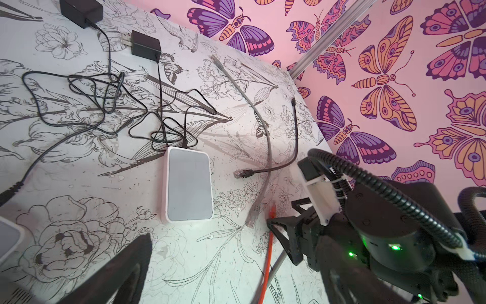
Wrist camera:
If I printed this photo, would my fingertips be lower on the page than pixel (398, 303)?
no

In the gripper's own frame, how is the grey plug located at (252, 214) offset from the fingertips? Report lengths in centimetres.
right 3.9cm, down 15.6cm and forward 16.9cm

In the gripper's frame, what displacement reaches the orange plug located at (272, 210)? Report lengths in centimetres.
right 8.4cm, down 17.6cm and forward 19.7cm

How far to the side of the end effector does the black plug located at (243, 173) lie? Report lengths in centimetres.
right 2.2cm

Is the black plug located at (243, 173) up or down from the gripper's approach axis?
down

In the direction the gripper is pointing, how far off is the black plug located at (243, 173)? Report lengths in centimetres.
21.7cm

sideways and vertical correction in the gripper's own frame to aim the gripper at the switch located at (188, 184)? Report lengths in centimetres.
left 6.3cm and down 6.8cm

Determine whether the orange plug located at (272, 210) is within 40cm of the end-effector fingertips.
yes

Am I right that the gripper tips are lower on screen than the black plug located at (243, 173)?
yes

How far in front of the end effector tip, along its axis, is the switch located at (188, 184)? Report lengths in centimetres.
14.1cm

